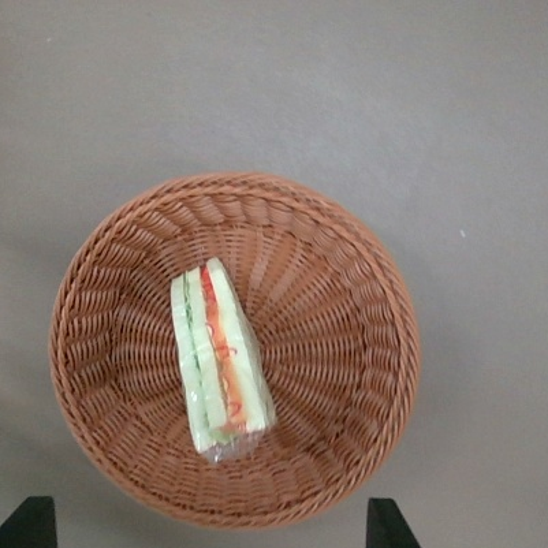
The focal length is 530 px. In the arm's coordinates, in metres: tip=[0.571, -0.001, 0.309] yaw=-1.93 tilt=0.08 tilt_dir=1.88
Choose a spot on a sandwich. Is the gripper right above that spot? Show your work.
Sandwich: at (220, 358)
Spot straight below the gripper: (260, 324)
Gap right in the picture: about -0.025 m
Gap up in the picture: about -0.010 m
Picture right, in the arm's axes = (cos(yaw), sin(yaw)) = (cos(-1.93), sin(-1.93)) = (-0.352, -0.936)
Picture up, in the arm's axes = (-sin(yaw), cos(yaw)) = (0.936, -0.352)
Move = gap right * picture right + gap up * picture up = -0.025 * (-0.352, -0.936) + (-0.010) * (0.936, -0.352) = (-0.001, 0.027) m
Target = tip + move = (0.571, -0.001) + (-0.001, 0.027) = (0.570, 0.026) m
Distance to move = sqrt((-0.001)^2 + 0.027^2) = 0.027 m
Lined up (within 0.02 m)? 0.027 >= 0.02, so no
